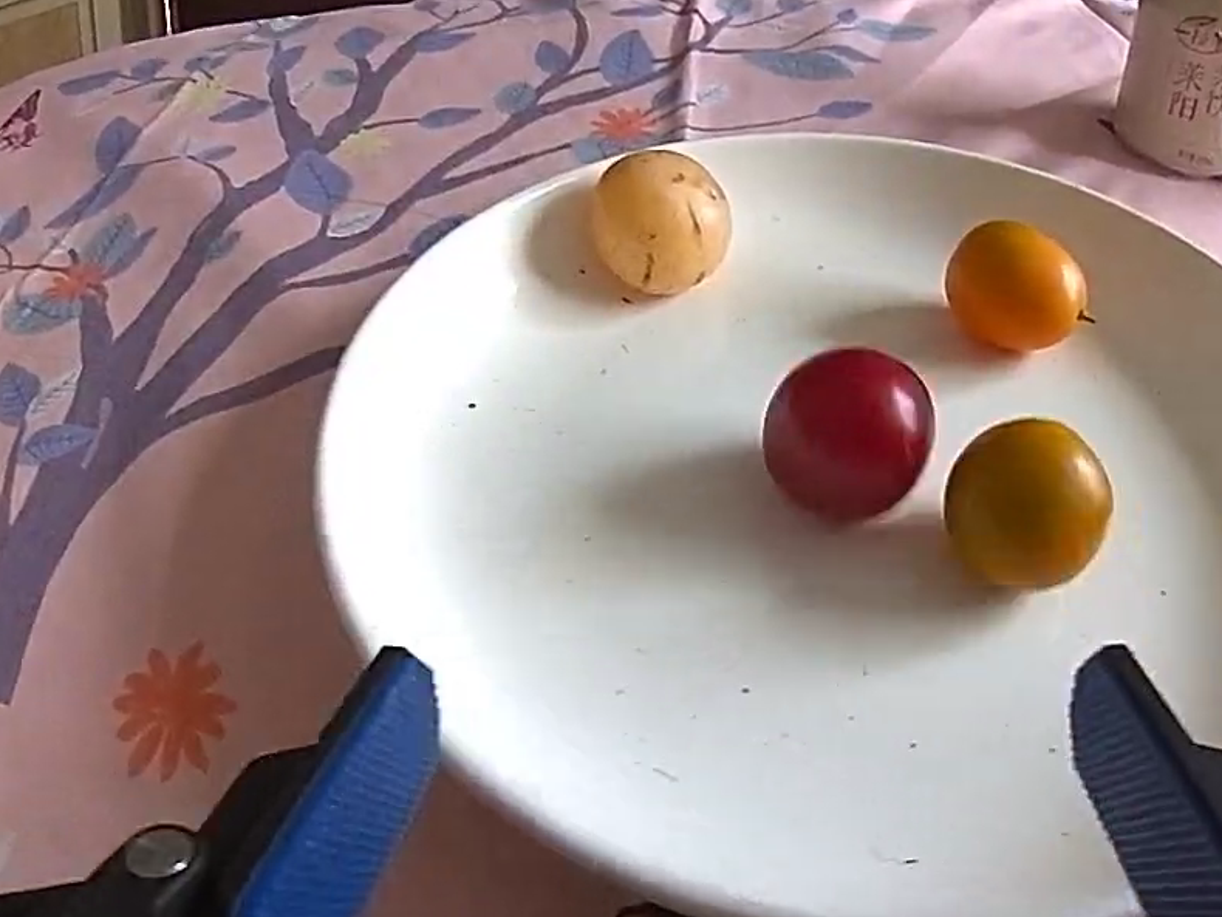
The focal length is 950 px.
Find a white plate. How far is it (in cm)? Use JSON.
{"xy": [611, 636], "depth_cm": 19.3}
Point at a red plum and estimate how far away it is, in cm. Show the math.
Pixel: (846, 430)
Endpoints: (808, 514), (887, 355)
Span in the image = sqrt((887 - 808)^2 + (514 - 355)^2) = 178 px
Physical span: about 3.9 cm
Depth = focal length * physical span / span in the image = 950 * 3.9 / 178 = 20.8 cm
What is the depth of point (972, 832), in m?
0.16
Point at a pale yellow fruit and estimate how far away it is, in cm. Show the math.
Pixel: (661, 221)
Endpoints: (638, 151), (676, 296)
Span in the image = sqrt((676 - 638)^2 + (296 - 151)^2) = 150 px
Physical span: about 4.4 cm
Depth = focal length * physical span / span in the image = 950 * 4.4 / 150 = 27.9 cm
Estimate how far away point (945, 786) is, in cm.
17.0
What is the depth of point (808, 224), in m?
0.30
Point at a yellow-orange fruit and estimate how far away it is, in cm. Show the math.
Pixel: (1024, 500)
Endpoints: (1027, 418), (1027, 591)
Span in the image = 591 - 418 = 173 px
Physical span: about 3.7 cm
Depth = focal length * physical span / span in the image = 950 * 3.7 / 173 = 20.3 cm
